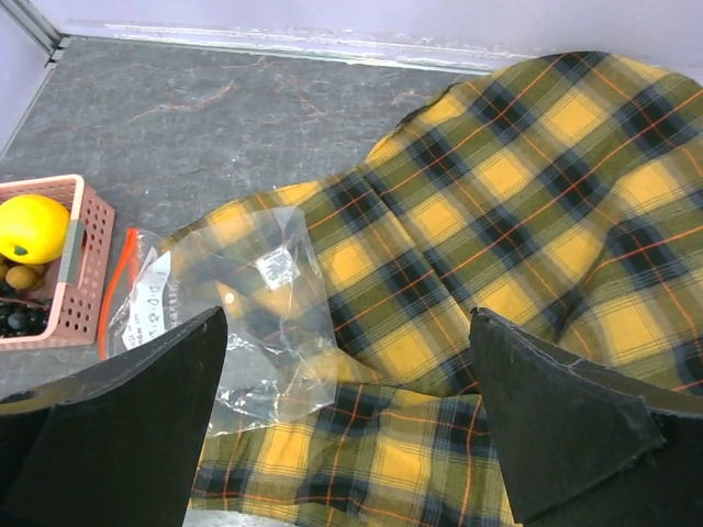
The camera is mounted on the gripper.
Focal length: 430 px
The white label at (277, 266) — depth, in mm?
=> 532 mm
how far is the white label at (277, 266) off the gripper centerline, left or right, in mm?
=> 89 mm left
